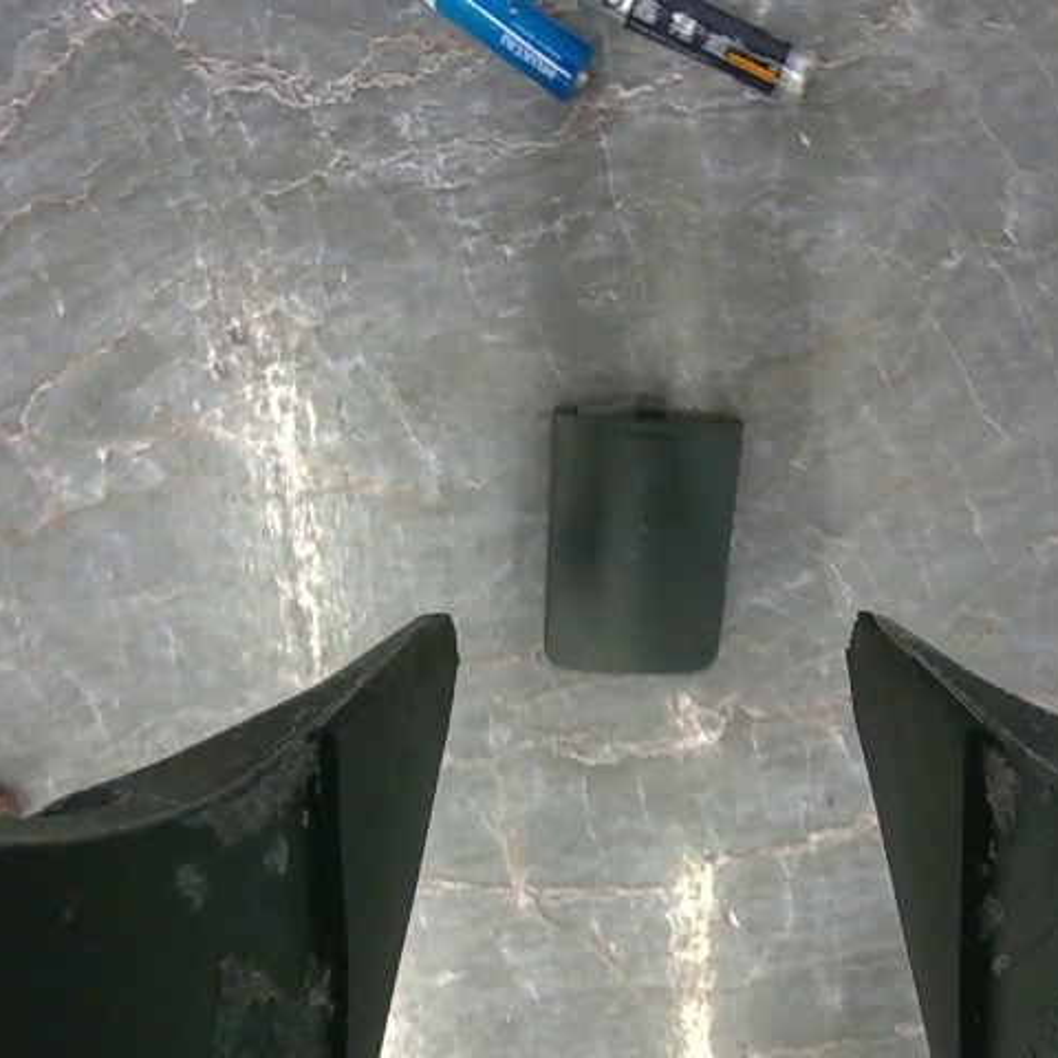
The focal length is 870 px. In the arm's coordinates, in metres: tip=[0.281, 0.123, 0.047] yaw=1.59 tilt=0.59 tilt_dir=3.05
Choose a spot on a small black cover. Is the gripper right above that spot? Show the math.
Small black cover: pixel (644, 536)
Spot straight below the gripper: (638, 574)
Error right in the picture ≈ 0.001 m
Error up in the picture ≈ 0.009 m
Picture right, in the arm's axes = (cos(yaw), sin(yaw)) = (cos(1.59), sin(1.59)) = (-0.019, 1.000)
Picture up, in the arm's axes = (-sin(yaw), cos(yaw)) = (-1.000, -0.019)
Move = error right * picture right + error up * picture up = 0.001 * (-0.019, 1.000) + 0.009 * (-1.000, -0.019) = (-0.009, 0.001) m
Goal = tip + move = (0.281, 0.123) + (-0.009, 0.001) = (0.272, 0.124) m
Length of the move = sqrt((-0.009)^2 + 0.001^2) = 0.009 m
Lined up (within 0.02 m)? 0.009 < 0.02, so yes
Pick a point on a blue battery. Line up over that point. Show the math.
Blue battery: pixel (512, 38)
Spot straight below the gripper: (638, 574)
Error right in the picture ≈ -0.020 m
Error up in the picture ≈ 0.099 m
Picture right, in the arm's axes = (cos(yaw), sin(yaw)) = (cos(1.59), sin(1.59)) = (-0.019, 1.000)
Picture up, in the arm's axes = (-sin(yaw), cos(yaw)) = (-1.000, -0.019)
Move = error right * picture right + error up * picture up = -0.020 * (-0.019, 1.000) + 0.099 * (-1.000, -0.019) = (-0.099, -0.022) m
Goal = tip + move = (0.281, 0.123) + (-0.099, -0.022) = (0.182, 0.101) m
Length of the move = sqrt((-0.099)^2 + (-0.022)^2) = 0.101 m
Lined up before the move (within 0.02 m)? 0.101 >= 0.02, so no
